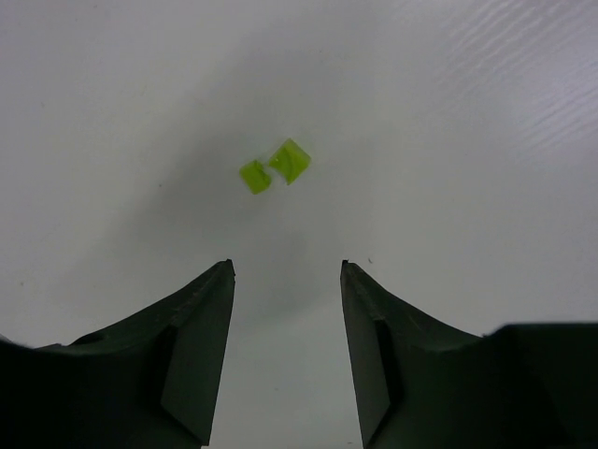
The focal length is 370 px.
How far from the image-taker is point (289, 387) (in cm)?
29.1

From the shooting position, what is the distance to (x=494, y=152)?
18.0 centimetres

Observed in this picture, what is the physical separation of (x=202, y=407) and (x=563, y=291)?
0.21 meters

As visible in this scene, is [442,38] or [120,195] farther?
[120,195]

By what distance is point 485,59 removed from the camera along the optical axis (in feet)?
0.53

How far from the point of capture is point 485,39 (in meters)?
0.16

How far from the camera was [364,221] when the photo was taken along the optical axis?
0.21m

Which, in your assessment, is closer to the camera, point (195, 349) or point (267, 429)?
point (195, 349)

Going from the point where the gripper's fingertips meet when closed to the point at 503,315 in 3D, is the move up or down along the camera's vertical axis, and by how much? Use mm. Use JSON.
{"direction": "down", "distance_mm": 38}

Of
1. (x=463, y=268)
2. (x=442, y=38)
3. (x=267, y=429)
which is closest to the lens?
(x=442, y=38)

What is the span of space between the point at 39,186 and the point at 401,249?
22.7 centimetres

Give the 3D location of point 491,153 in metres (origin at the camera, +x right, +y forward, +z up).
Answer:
(0.094, 0.181, 0.035)

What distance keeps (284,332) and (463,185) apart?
155 mm

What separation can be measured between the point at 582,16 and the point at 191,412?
0.20 metres

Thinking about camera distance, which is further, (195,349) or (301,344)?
(301,344)

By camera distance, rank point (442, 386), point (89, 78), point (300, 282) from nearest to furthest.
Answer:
point (442, 386) → point (89, 78) → point (300, 282)

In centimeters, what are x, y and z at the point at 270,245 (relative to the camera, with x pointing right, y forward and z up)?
(-2.0, 22.6, -1.3)

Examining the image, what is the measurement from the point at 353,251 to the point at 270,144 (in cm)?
8.0

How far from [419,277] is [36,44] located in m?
0.24

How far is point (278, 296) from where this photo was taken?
246 millimetres

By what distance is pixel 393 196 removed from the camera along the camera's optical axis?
0.20 meters

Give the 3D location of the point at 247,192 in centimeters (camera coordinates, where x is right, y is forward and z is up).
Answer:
(-3.2, 21.0, 1.9)

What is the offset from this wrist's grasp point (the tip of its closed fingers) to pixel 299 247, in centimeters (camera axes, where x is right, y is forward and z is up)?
(0.5, 7.5, 0.5)

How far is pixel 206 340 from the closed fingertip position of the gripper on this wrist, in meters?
0.05

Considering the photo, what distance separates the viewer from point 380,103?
0.18m

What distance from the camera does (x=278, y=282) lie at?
0.24 meters

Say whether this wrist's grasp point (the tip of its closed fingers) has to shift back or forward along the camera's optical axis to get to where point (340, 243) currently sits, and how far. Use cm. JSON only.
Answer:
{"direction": "forward", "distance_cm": 7.0}
